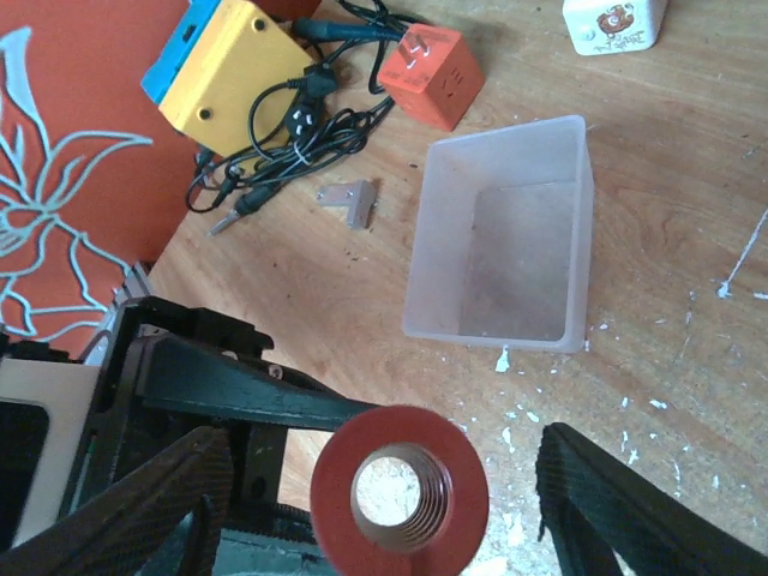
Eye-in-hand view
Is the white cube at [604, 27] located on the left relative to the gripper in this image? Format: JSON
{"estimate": false}

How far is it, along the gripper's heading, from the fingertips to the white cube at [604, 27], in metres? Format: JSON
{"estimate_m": 0.312}

